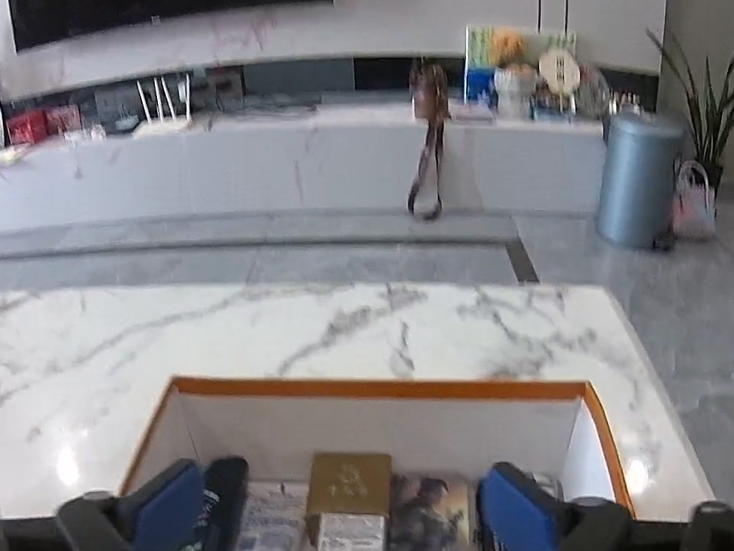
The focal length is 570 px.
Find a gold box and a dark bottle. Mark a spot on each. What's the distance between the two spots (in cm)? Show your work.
Gold box: pixel (350, 482), depth: about 39.1 cm
Dark bottle: pixel (221, 507), depth: about 39.1 cm
Difference in the image plane: about 9.5 cm
Depth difference = 39.1 - 39.1 = 0.0 cm
Straight-line distance = sqrt(difference in the image plane^2 + depth difference^2) = sqrt(9.5^2 + 0.0^2) = 9.5 cm
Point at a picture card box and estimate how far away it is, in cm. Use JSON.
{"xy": [429, 527], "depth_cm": 38.0}
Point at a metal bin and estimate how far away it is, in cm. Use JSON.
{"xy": [636, 182], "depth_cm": 149.9}
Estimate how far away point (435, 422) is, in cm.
39.1
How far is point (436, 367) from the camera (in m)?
0.564
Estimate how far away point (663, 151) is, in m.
1.413
